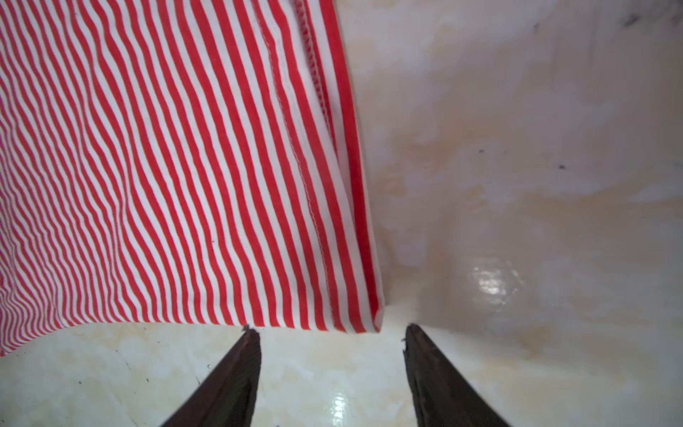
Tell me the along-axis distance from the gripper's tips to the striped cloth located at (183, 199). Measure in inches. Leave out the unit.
2.2
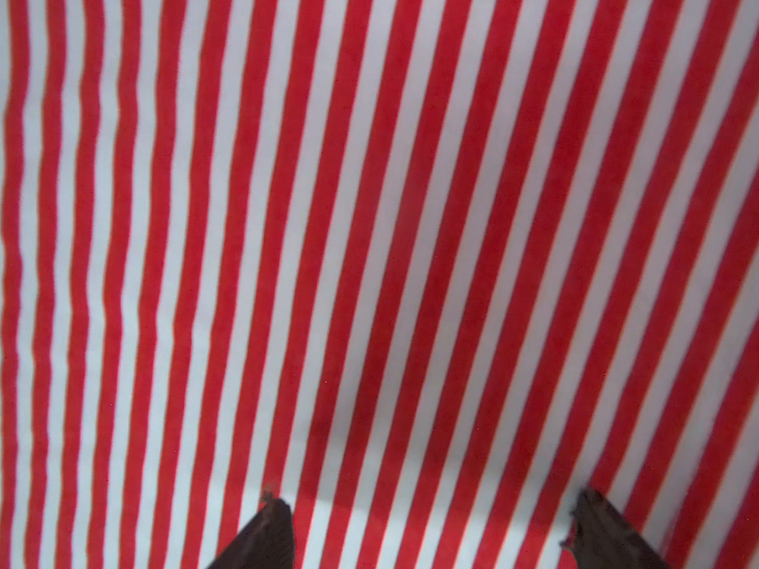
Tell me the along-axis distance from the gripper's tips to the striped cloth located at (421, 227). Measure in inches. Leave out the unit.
1.0
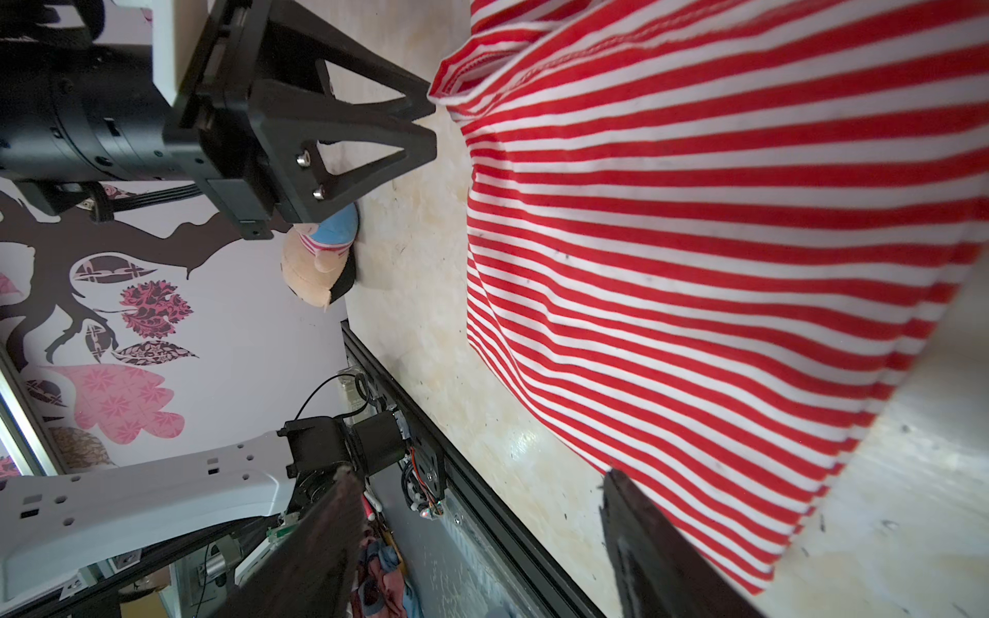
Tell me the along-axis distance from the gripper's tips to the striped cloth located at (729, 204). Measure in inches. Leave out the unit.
2.1
